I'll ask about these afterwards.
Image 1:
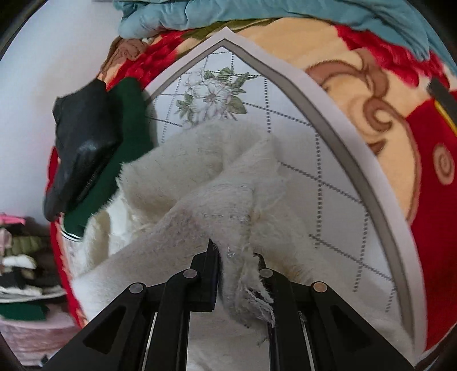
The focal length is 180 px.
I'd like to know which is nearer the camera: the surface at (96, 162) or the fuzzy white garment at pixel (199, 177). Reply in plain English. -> The nearer one is the fuzzy white garment at pixel (199, 177).
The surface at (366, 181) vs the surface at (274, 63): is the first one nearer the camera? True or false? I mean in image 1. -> True
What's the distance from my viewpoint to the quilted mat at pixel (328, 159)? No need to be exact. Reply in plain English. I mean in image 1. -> Roughly 7 inches.
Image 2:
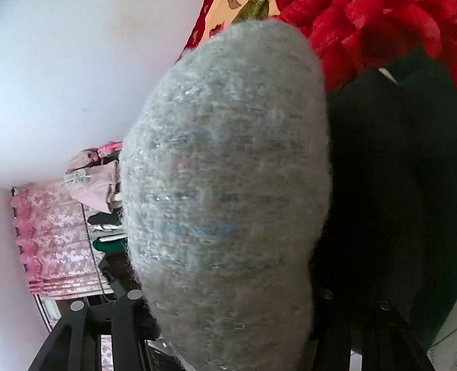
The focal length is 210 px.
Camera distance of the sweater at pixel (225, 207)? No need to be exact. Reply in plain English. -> Estimated at 2 inches.
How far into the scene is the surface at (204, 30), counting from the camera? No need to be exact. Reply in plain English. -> Roughly 22 inches from the viewpoint.
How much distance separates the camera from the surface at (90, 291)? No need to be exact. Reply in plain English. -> Maybe 71 inches.
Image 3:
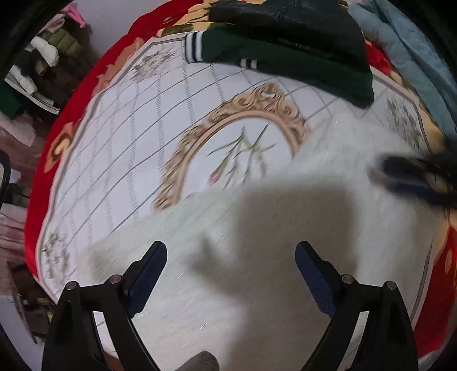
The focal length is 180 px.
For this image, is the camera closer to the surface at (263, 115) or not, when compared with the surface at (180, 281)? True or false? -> False
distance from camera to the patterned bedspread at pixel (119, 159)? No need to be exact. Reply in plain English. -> Estimated at 10 inches.
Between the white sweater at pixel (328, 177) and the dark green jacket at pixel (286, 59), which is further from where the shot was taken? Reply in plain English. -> Farther: the dark green jacket
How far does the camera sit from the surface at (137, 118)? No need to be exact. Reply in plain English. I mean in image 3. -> That's 10 inches.
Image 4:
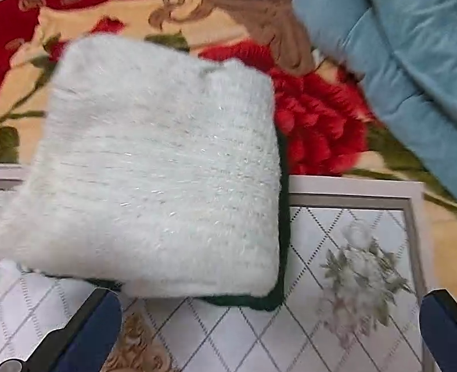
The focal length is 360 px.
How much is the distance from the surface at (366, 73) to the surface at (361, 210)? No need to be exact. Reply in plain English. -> I'd say 9 inches.
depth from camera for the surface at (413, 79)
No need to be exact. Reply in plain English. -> That's 18 inches.
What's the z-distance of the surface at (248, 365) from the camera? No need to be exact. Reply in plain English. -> It's roughly 16 inches from the lens.
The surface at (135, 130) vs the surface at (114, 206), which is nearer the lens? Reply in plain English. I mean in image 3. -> It's the surface at (114, 206).
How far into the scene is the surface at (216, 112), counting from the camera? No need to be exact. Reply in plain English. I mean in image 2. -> I'd estimate 2 inches.
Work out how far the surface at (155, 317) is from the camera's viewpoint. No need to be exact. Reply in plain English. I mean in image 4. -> Close to 18 inches.
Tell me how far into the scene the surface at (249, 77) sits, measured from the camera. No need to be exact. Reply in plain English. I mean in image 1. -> The surface at (249, 77) sits about 9 inches away.
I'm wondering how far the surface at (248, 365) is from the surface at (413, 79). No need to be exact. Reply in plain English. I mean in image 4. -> Best guess: 18 inches.
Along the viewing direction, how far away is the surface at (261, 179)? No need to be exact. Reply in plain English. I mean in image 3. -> 7 inches or so.
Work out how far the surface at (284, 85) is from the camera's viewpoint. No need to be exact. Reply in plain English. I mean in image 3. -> 9 inches from the camera.
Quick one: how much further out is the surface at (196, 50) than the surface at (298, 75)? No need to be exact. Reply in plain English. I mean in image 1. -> 4 inches farther.
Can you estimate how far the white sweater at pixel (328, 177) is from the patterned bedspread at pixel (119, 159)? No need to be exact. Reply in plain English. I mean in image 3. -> Around 12 inches, point to point.
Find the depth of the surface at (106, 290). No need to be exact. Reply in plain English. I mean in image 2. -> That's 74 inches.
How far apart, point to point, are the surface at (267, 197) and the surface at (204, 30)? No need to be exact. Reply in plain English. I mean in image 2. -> Approximately 29 inches.
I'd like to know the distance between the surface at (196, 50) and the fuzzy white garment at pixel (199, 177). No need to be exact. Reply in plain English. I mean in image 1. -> About 13 inches, straight-line.
